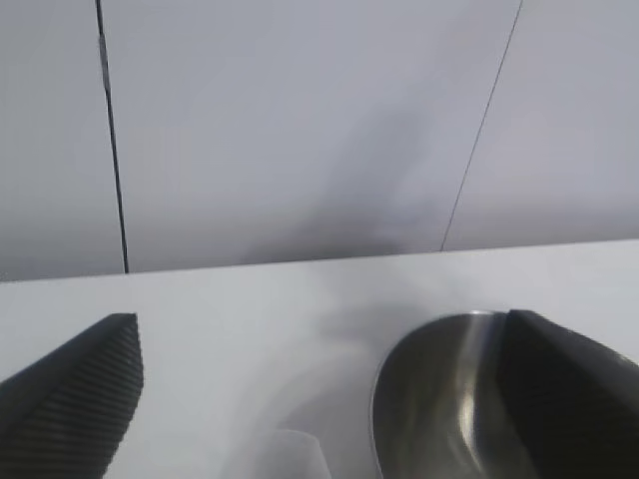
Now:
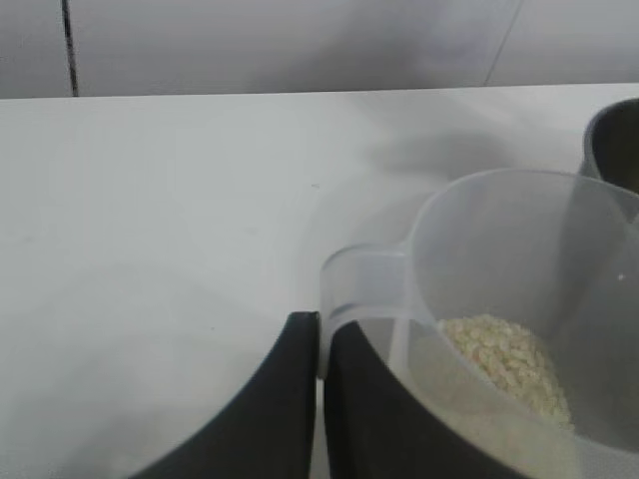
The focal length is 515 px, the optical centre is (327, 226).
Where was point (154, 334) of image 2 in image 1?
[122, 445]
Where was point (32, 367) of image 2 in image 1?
hidden
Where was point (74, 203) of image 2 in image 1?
hidden
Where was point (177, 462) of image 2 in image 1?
on the gripper
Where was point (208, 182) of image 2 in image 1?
[181, 337]
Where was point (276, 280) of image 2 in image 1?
[206, 412]
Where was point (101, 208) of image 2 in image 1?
hidden
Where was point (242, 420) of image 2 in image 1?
on the gripper
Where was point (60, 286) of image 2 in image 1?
hidden
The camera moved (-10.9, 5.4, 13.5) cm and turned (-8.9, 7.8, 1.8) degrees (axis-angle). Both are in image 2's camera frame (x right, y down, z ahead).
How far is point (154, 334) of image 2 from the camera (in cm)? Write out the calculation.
Match in image 1: (122, 445)
Lens distortion: small
Corrected for the turn = (122, 445) rotated by (8.9, -7.8, -1.8) degrees = (56, 374)
Parallax in x = 56 - 154 = -98 px
Pixels from centre = 56 - 327 = -271 px
Depth = (focal length * move right - pixels from centre * move ahead) / parallax = (515 * (-10.9) - (-271) * 13.5) / (-98) = (-5613.5 - (-3658.5)) / (-98) = -1955 / (-98) = 19.9 cm
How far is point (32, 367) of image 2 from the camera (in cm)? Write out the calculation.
Match in image 1: hidden, so can't triangulate
Depth by eye: about 18.5 cm
